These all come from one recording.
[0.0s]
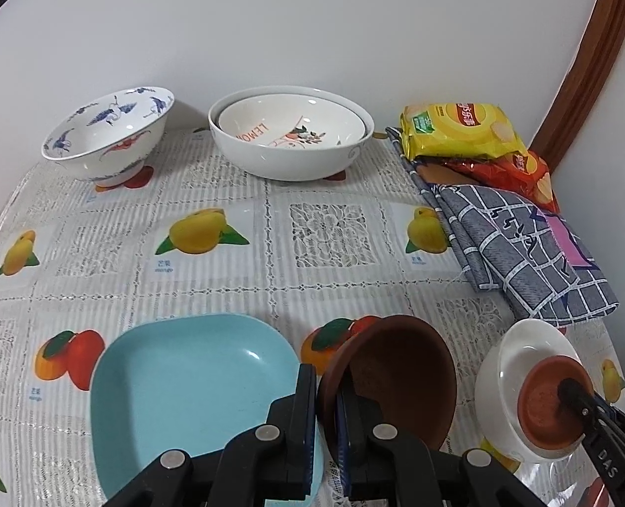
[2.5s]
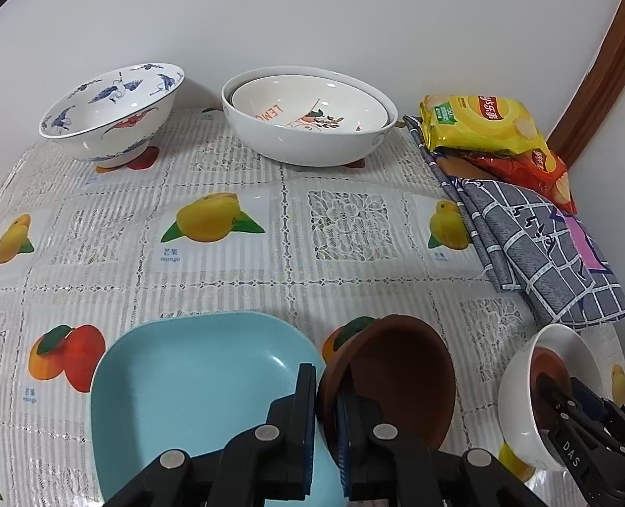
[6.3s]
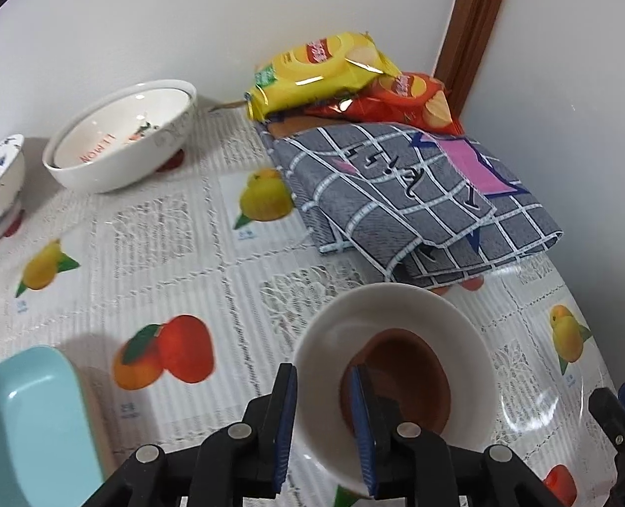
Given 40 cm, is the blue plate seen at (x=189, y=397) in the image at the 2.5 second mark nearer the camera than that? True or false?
True
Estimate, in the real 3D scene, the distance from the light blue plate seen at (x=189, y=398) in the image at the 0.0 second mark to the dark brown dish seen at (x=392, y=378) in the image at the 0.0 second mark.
13.9 cm
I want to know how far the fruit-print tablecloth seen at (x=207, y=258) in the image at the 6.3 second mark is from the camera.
24.5 cm
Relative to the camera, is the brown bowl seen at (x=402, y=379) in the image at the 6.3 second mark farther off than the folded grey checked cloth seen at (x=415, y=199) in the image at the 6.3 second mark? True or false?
False
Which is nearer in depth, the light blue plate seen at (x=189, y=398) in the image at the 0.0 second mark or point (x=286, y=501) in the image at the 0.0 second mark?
Point (x=286, y=501) in the image at the 0.0 second mark
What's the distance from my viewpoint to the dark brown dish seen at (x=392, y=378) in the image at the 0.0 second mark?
12.4 cm
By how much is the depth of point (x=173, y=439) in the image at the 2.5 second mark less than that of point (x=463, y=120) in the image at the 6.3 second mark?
36.5 cm
